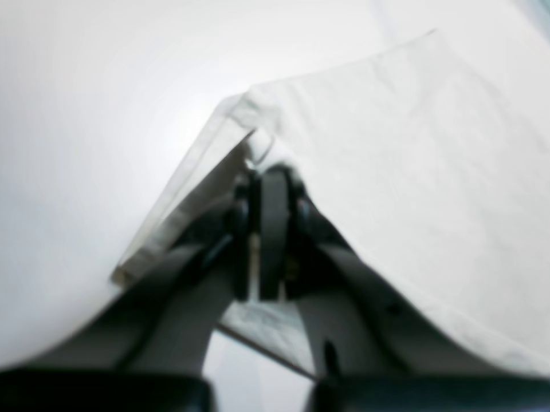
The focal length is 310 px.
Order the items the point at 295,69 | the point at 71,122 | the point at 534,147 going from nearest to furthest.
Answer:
the point at 71,122, the point at 295,69, the point at 534,147

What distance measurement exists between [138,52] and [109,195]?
0.346 feet

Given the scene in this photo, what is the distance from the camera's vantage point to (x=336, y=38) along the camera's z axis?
29.1 centimetres

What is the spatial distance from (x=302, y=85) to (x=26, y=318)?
25.1cm

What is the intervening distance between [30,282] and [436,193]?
0.324m

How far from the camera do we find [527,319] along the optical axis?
316 millimetres

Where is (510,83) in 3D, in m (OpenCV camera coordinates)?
(0.286, -0.150, 0.389)

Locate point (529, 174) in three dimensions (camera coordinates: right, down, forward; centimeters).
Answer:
(29.1, -3.6, 36.6)

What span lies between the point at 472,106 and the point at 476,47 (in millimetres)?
85

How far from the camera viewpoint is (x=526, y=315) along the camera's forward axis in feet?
1.038

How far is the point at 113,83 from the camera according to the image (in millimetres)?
205

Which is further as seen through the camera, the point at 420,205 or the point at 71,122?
the point at 420,205

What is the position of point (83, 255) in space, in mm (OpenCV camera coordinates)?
(-115, 30, 180)

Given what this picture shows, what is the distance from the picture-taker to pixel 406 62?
321 mm

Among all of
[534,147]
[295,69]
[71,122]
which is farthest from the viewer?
[534,147]

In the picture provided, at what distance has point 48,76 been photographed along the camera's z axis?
0.191 m

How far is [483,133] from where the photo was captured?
34.8 centimetres

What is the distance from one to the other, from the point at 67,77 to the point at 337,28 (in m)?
0.231

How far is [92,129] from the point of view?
19.5 centimetres

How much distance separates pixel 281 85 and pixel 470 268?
0.795ft

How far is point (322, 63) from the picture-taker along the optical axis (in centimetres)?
27.9

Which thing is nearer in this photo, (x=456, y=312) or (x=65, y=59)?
(x=65, y=59)

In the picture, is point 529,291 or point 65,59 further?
point 529,291
